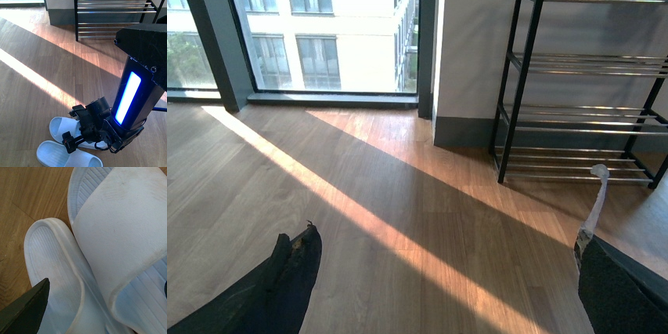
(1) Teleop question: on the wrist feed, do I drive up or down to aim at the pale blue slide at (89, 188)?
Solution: Up.
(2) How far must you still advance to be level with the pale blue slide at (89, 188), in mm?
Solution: Roughly 79 mm.
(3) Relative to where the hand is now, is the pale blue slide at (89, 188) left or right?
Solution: Left.
